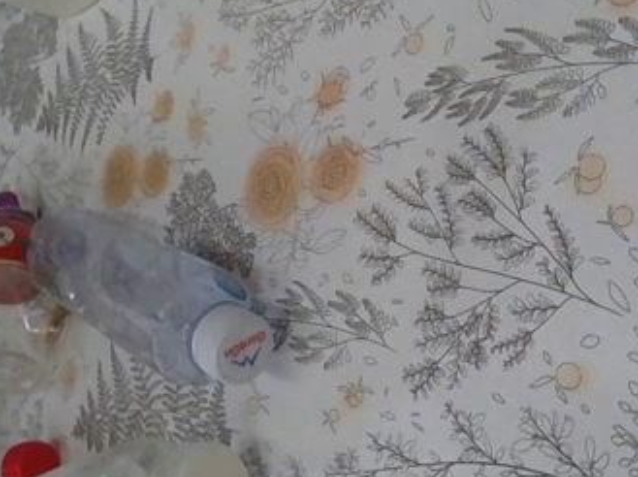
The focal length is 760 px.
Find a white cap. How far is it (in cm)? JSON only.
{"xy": [229, 346], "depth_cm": 31.5}
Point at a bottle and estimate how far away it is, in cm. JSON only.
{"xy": [161, 301], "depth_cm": 33.7}
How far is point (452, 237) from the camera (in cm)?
28.8
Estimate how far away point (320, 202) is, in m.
0.341
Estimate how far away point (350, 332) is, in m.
0.319
